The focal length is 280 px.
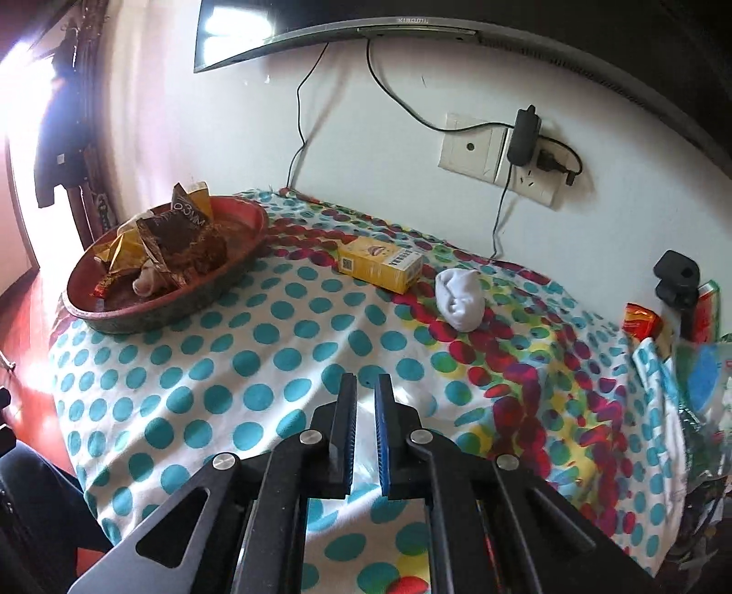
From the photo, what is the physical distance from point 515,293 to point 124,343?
0.47 m

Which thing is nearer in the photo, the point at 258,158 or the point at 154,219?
the point at 154,219

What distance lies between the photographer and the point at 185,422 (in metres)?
0.17

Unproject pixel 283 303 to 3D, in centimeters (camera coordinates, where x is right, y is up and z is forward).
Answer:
(-8.3, 0.7, 28.1)

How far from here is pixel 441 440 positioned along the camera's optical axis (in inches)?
2.98

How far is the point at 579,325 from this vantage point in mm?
302

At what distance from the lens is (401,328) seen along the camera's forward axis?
0.27 metres

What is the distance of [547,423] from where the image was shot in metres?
0.19

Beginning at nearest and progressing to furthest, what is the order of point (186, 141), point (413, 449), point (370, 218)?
1. point (413, 449)
2. point (370, 218)
3. point (186, 141)

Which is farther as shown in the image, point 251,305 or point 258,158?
point 258,158

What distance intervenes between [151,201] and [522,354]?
4.842 feet

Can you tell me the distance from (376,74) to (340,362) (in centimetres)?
41.6

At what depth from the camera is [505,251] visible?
0.38 metres

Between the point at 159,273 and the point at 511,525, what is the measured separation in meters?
0.36

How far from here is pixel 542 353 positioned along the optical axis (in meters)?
0.24

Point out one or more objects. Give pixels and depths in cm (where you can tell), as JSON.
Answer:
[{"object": "black clamp", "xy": [677, 279]}, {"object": "red round tray", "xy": [92, 315]}, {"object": "thin clear plastic wrapper", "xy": [364, 434]}, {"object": "cloth-covered table", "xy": [275, 357], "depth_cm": 23.1}, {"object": "rolled white sock", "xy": [460, 299], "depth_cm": 25.7}, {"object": "yellow box", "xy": [380, 267], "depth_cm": 29.9}]

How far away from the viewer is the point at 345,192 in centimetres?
47.1

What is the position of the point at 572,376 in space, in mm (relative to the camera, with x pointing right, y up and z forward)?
(220, -70, 234)
